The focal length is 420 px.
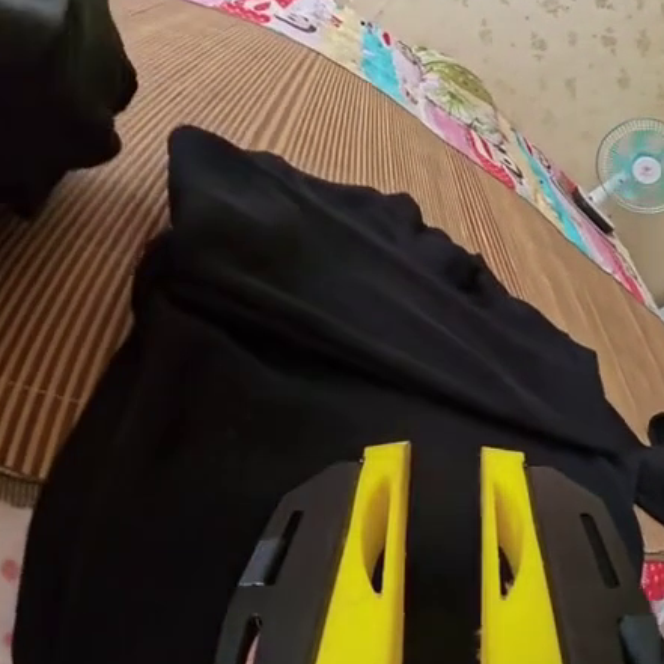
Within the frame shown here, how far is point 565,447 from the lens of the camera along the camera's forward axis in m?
0.339

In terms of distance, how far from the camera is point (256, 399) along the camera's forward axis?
0.222 meters

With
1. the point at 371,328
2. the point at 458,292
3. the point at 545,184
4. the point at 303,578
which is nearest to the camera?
the point at 303,578

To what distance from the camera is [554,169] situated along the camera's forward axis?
1.688 meters

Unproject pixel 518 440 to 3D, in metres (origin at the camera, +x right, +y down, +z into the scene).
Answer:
(0.152, 0.085, 0.317)

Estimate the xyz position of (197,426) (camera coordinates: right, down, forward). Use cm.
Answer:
(-6.3, 4.0, 19.4)

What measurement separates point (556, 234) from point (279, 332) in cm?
97.1

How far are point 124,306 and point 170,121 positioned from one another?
0.244 metres

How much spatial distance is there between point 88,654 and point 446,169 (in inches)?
33.10

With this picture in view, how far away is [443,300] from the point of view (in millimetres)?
397

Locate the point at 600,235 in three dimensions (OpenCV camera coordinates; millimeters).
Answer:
(960, -421, 1398)

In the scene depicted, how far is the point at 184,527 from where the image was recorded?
0.163m

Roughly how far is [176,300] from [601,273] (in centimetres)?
118.4

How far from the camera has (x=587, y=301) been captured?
0.805 metres

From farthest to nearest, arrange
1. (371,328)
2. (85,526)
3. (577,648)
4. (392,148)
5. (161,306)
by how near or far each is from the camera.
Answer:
(392,148) > (371,328) > (161,306) > (85,526) > (577,648)

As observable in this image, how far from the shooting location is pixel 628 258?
150.9 centimetres

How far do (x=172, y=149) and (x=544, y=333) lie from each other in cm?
44.4

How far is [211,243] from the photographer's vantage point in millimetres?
245

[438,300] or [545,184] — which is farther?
[545,184]

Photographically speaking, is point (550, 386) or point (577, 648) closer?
point (577, 648)

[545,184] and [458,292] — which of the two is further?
[545,184]

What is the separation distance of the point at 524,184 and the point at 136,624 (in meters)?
1.300

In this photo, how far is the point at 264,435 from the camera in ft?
0.696
